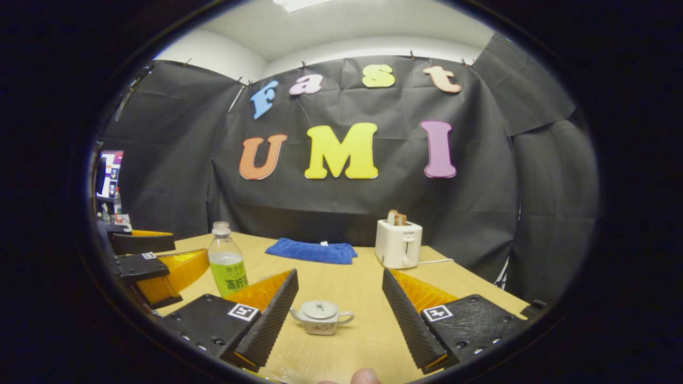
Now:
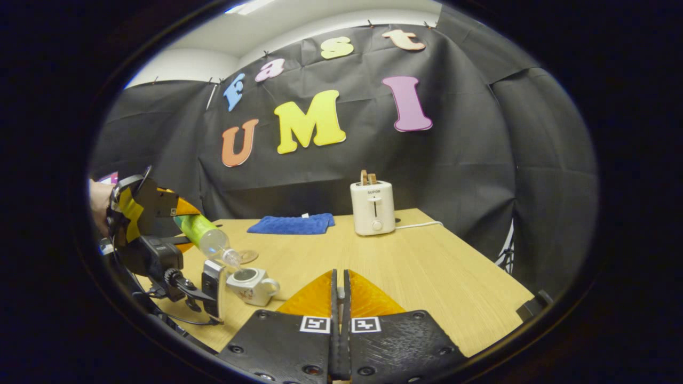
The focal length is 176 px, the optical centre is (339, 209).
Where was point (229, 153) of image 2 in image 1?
[248, 164]
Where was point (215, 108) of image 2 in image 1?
[239, 111]
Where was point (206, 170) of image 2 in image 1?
[218, 175]
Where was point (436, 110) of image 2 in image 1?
[460, 158]
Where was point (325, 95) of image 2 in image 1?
[363, 127]
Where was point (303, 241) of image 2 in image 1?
[334, 271]
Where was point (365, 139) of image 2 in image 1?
[396, 180]
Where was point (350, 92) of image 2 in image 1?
[386, 128]
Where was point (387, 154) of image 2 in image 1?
[413, 196]
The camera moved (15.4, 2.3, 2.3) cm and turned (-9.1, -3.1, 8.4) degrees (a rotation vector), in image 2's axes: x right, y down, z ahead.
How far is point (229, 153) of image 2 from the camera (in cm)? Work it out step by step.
Same point in image 1: (248, 164)
Lens distortion: too large to triangulate
Estimated depth ≈ 100.0 cm
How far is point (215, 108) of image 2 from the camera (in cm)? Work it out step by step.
Same point in image 1: (239, 111)
Lens distortion: too large to triangulate
Estimated depth ≈ 102.8 cm
